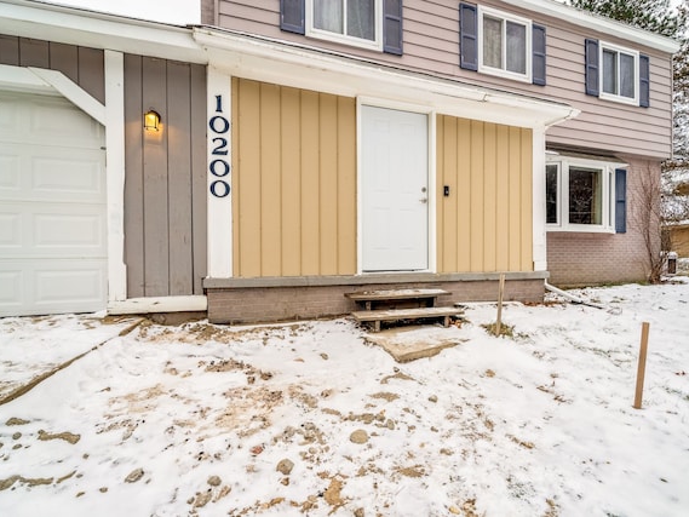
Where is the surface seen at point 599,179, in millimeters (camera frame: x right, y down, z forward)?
(5173, -1593, 6800)

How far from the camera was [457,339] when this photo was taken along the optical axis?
2.90 m

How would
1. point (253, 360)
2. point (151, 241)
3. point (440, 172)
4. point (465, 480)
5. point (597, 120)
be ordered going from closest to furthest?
point (465, 480) → point (253, 360) → point (151, 241) → point (440, 172) → point (597, 120)

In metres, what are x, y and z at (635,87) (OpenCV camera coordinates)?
(6.01, -3.53, 6.95)

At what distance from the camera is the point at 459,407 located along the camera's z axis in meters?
1.97

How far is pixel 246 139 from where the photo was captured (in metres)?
3.40

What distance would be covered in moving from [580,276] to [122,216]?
25.4 ft

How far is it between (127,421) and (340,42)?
4947 millimetres

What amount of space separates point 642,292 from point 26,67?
29.1 ft

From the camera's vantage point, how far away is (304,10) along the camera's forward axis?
175 inches

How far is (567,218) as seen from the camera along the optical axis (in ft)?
21.1

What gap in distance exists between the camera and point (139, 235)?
3.25m

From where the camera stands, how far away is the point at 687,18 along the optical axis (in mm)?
9461

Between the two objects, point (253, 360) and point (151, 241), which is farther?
point (151, 241)

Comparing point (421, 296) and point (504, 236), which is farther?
point (504, 236)

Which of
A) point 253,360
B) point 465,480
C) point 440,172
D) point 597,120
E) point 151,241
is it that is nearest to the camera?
point 465,480

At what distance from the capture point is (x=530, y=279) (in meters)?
4.62

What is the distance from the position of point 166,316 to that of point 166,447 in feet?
6.76

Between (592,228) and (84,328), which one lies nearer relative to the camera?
(84,328)

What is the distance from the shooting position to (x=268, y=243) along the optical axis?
348 centimetres

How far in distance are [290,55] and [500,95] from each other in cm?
257

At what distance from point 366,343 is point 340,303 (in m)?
0.89

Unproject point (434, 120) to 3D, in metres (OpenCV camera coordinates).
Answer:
(1.10, -1.70, 4.12)
